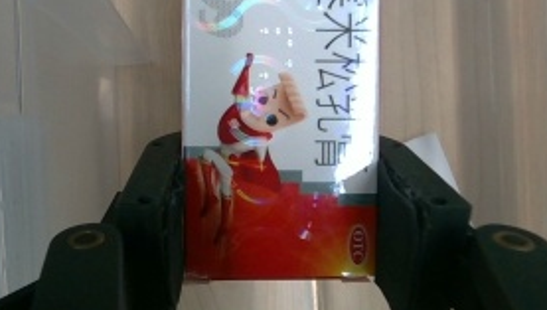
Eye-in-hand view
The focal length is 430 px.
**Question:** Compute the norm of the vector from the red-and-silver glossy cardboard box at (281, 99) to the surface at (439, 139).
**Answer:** Roughly 14.2 cm.

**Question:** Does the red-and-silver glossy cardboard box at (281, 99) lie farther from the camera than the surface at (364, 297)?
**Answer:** No.

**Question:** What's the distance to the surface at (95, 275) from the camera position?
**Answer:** Roughly 5.9 cm.

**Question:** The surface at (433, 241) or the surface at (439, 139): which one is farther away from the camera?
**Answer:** The surface at (439, 139).

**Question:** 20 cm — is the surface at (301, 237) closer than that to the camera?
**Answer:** Yes.

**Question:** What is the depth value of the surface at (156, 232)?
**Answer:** Roughly 7.2 cm.

